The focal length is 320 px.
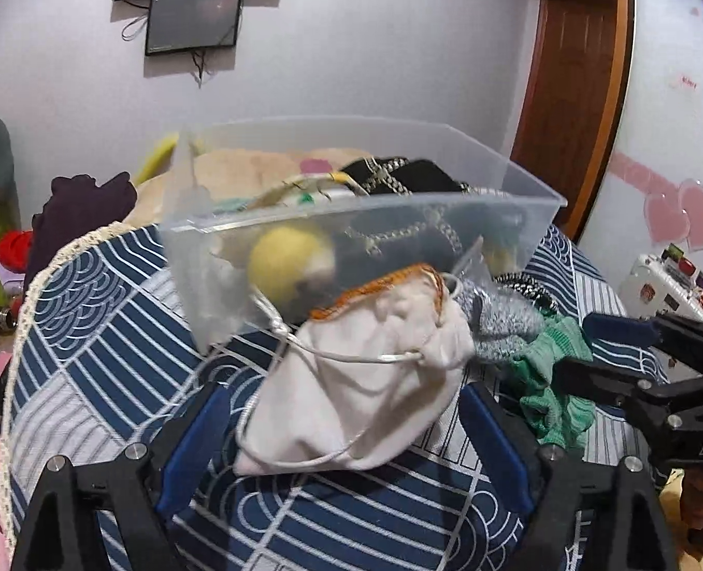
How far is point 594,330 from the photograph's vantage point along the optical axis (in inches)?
6.75

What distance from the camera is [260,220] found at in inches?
4.50

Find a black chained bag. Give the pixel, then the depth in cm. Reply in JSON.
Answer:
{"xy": [396, 172], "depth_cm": 21.0}

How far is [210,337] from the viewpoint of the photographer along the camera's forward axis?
0.148 meters

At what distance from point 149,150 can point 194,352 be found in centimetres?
143.5

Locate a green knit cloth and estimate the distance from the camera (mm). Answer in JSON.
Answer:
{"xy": [567, 410], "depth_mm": 121}

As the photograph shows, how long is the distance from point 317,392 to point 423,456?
62 millimetres

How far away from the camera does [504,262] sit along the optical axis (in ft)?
0.710

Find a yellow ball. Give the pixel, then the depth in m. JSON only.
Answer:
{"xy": [288, 260], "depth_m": 0.136}

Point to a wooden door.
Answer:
(577,69)

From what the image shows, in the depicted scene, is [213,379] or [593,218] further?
[593,218]

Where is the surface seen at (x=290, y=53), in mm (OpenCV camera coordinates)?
(-269, -1059, 1153)

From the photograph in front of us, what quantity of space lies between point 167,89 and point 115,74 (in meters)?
0.276

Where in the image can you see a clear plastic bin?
(500, 214)

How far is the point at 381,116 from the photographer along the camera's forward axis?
154.1 cm

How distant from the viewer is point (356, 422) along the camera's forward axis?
0.334 feet

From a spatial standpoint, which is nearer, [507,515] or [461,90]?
[507,515]

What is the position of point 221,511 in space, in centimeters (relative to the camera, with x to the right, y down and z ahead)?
(-5.3, 9.2, 9.8)

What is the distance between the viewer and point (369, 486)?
0.117 metres

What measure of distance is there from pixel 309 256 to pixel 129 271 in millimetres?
139

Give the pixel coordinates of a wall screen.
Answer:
(194, 12)

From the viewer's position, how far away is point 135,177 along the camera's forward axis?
1.167m

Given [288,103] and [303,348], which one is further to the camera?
[288,103]
